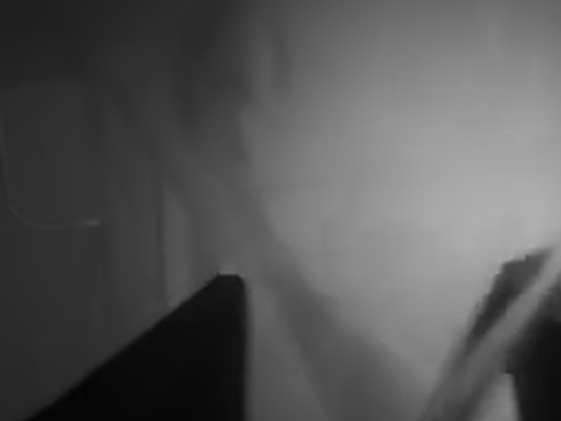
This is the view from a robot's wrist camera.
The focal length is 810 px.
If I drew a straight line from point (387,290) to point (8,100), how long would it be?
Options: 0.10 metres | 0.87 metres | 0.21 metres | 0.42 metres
0.10 metres
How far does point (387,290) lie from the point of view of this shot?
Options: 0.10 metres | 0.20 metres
0.20 metres
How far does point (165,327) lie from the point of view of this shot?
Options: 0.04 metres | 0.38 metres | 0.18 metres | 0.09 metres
0.09 metres
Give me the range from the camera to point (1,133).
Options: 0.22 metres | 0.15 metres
0.15 metres
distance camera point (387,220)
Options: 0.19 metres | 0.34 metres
0.19 metres
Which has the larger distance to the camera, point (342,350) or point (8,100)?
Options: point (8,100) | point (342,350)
point (342,350)
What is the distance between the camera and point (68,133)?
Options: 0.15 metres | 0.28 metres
0.15 metres
